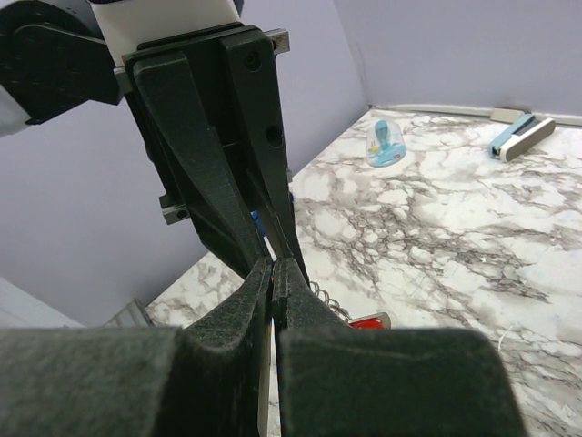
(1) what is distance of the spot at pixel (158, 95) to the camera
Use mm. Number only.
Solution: 142
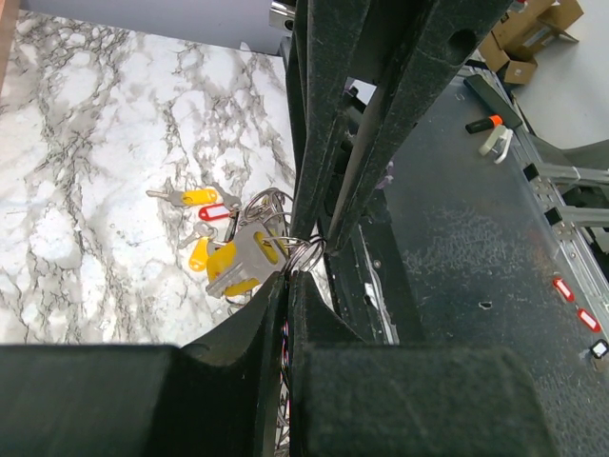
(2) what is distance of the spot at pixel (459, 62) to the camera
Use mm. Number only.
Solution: 104
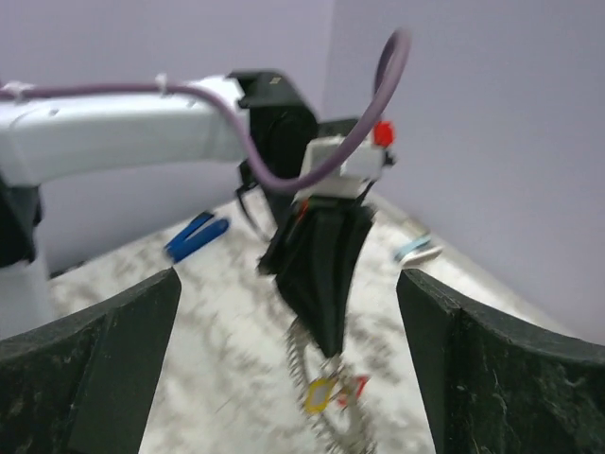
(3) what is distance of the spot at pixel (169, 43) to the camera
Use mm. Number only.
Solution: 635
